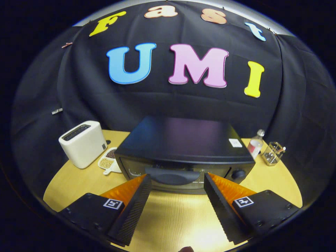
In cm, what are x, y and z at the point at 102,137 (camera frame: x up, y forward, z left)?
(-5.9, 47.3, 30.7)

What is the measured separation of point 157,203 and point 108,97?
0.818 meters

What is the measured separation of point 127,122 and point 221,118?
0.699 m

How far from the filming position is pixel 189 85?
0.687 metres

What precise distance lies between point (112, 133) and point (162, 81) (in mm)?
484

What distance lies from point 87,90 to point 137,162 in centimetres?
89.1

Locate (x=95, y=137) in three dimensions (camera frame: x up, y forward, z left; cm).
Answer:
(-5.4, 42.2, 31.7)

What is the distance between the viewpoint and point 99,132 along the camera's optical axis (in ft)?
1.465

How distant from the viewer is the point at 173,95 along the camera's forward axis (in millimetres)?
729

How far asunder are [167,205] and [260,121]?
3.238ft

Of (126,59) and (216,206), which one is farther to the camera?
(126,59)

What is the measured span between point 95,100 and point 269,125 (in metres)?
1.528

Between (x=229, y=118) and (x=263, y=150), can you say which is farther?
(x=229, y=118)

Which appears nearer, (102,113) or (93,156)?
(93,156)

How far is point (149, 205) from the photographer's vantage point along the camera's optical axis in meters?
0.238

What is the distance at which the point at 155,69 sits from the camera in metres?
0.656

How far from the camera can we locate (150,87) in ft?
2.341

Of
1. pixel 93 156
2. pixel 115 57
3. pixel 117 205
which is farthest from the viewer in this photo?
pixel 115 57

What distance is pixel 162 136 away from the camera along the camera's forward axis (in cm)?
27.8

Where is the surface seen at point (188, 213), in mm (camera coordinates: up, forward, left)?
(-260, 208, -48)

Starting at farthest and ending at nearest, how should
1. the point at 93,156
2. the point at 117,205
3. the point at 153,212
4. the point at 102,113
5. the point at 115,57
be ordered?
the point at 102,113 > the point at 115,57 > the point at 93,156 > the point at 153,212 > the point at 117,205

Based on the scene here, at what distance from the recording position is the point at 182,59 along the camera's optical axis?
611 millimetres

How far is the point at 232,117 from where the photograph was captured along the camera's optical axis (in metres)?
0.759
